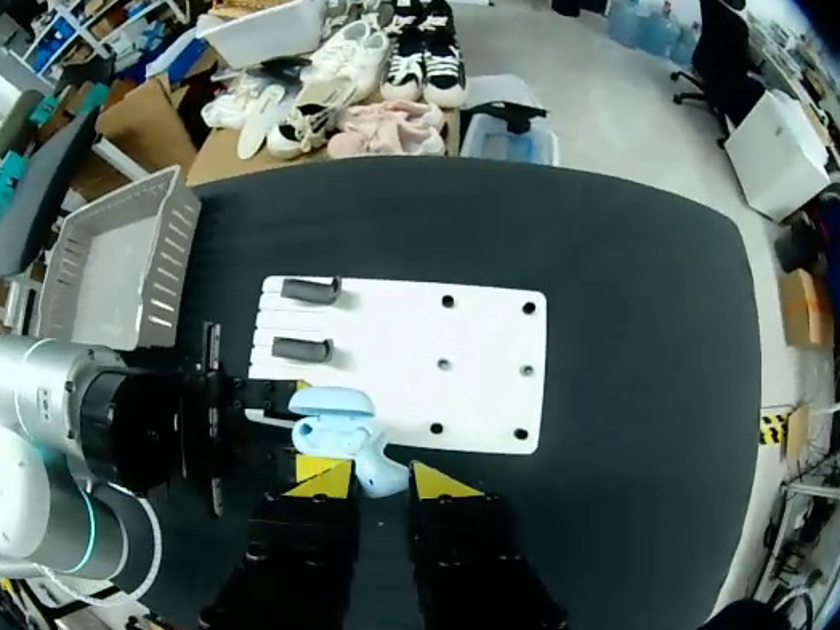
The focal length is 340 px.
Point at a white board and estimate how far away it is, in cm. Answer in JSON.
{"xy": [460, 367], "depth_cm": 31.0}
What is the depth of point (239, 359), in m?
0.357
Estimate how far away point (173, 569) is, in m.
0.323
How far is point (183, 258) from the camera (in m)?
0.387
